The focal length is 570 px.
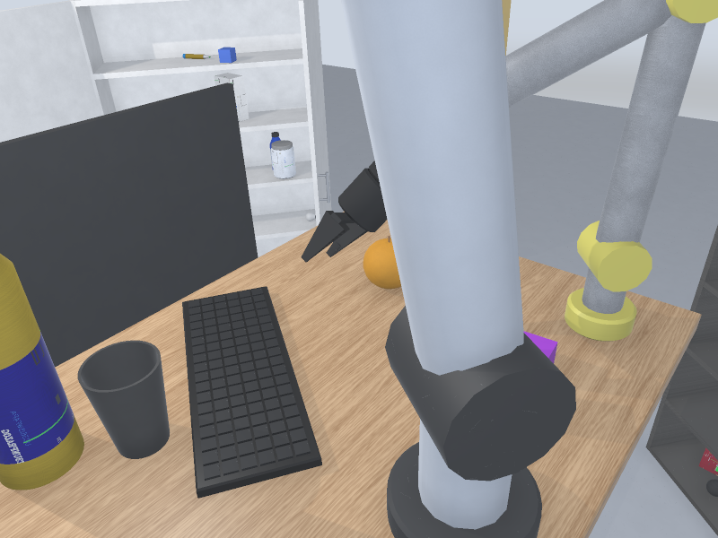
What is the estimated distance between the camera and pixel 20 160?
991 mm

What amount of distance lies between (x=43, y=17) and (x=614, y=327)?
181.9cm

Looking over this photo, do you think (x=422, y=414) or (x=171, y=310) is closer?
(x=422, y=414)

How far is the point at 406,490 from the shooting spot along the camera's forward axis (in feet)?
1.783

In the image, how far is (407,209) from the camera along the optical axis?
1.135ft

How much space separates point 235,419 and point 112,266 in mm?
678

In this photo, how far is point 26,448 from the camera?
575 mm

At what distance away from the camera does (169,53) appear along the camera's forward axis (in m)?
2.106

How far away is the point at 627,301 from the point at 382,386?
1.200 feet

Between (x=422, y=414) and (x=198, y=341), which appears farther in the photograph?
(x=198, y=341)

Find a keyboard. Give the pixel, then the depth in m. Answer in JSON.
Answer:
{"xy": [242, 394], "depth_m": 0.692}

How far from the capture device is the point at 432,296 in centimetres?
37.9

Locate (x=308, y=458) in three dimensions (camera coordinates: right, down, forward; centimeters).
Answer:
(-5.4, 20.0, 60.6)

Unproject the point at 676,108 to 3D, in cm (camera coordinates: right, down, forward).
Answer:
(34.9, -17.7, 63.1)

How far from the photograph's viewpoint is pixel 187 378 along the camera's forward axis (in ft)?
2.430

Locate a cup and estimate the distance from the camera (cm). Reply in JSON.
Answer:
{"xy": [131, 404], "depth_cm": 58.1}

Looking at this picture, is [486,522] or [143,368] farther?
[143,368]

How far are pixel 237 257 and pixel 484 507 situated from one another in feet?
3.541

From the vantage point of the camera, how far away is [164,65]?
2.007 metres
